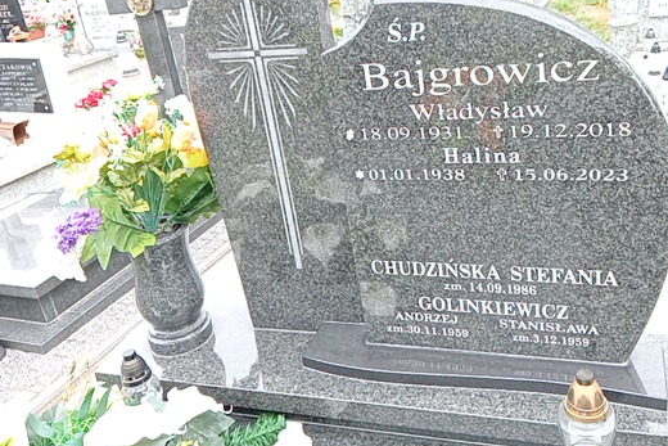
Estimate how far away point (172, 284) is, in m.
1.327
